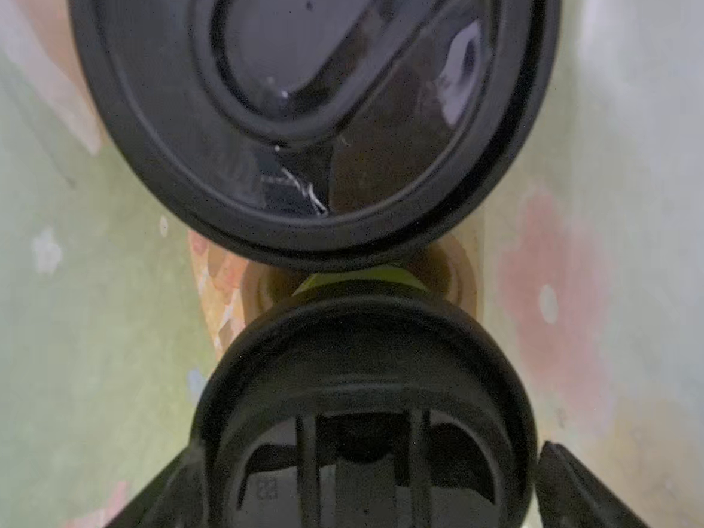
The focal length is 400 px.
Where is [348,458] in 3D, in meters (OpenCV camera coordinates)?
(0.000, 0.037, 0.086)

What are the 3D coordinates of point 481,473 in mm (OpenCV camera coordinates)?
(27, 41, 86)

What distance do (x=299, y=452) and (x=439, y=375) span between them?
0.03 m

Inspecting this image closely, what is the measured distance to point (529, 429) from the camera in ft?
0.31

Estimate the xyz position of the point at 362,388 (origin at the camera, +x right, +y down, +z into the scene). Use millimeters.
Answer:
(2, 23, 80)

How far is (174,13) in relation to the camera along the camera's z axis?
66mm

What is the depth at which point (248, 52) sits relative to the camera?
0.225 feet

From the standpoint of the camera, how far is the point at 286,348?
9.3cm

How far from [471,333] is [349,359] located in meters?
0.03

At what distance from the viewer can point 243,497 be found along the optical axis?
0.09 m

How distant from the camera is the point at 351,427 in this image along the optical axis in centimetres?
8.5

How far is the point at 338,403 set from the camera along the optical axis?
0.08 m

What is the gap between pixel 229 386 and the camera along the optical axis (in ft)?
0.32

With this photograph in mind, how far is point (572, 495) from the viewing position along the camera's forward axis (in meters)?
0.09
